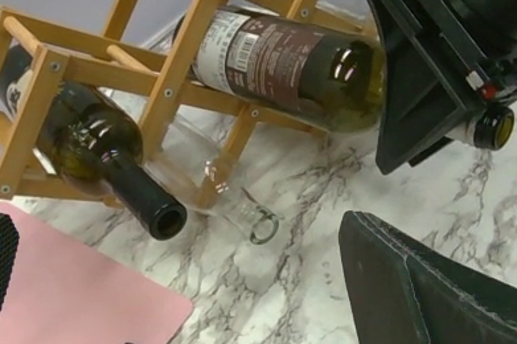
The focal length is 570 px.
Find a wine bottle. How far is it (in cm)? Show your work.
Location: (294, 66)
Edges: (281, 111), (302, 24)
Size in pixels = √((302 − 281)² + (111 − 24)²) = 89 px
True size ≈ 6.5 cm
Distance = focal length × true size / size in pixels = 570 × 6.5 / 89 = 41.6 cm
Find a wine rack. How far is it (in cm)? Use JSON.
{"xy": [172, 90], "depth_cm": 48.8}
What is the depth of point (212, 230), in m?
0.566
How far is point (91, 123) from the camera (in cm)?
44.1
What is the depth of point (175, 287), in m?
0.525
